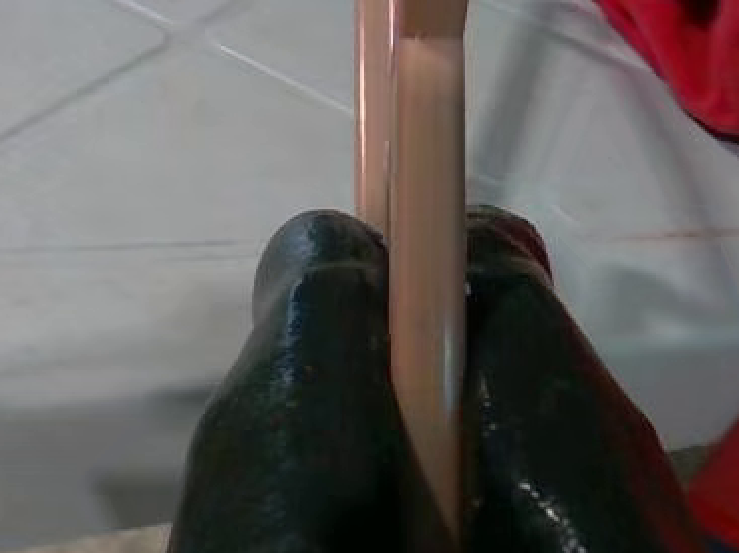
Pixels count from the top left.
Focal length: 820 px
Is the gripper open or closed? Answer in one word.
Closed
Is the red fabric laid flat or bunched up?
Bunched up
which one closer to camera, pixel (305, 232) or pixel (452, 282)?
pixel (452, 282)
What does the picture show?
Two dark, shiny gripper fingers are on either side of a smooth, pinkish-tan bar above a pale tiled surface, with red fabric at the right edge.
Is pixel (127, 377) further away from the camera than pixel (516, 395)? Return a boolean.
true
